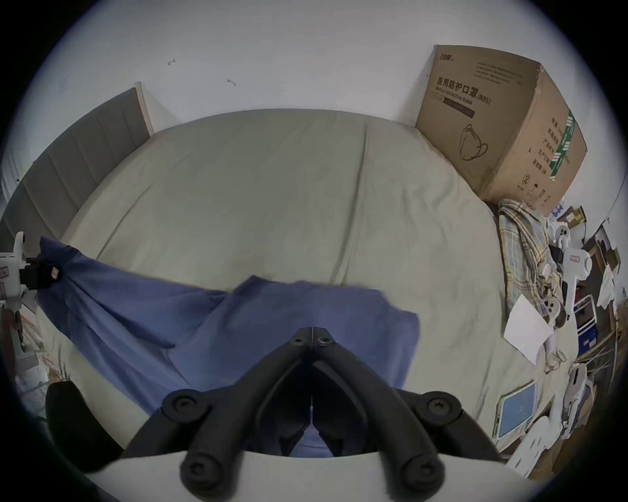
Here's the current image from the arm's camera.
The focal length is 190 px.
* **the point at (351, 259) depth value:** 24.2 cm
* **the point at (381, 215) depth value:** 29.4 cm
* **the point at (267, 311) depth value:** 18.8 cm
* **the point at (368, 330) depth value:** 18.0 cm
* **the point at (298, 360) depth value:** 7.3 cm
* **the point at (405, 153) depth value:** 46.2 cm
